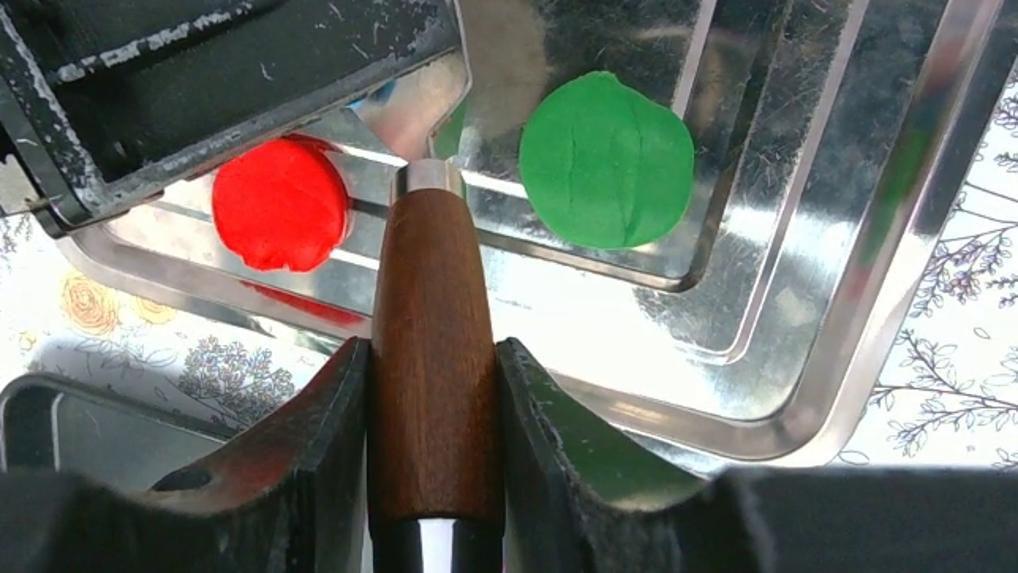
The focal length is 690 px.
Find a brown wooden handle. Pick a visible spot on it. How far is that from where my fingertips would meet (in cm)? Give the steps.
Where the fingertips would meet: at (434, 351), depth ≈ 14.9 cm
Brown wooden handle: at (433, 421), depth ≈ 11.4 cm
Ahead = object depth - fingertip depth = 11.4 - 14.9 = -3.5 cm
Right of the fingertips ≈ 0.0 cm
Down from the fingertips ≈ 0.7 cm
Distance = sqrt(ahead^2 + right^2 + down^2) = sqrt((-3.5)^2 + 0.0^2 + 0.7^2) = 3.6 cm
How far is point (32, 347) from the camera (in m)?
0.358
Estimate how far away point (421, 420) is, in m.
0.114
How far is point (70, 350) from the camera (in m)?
0.350
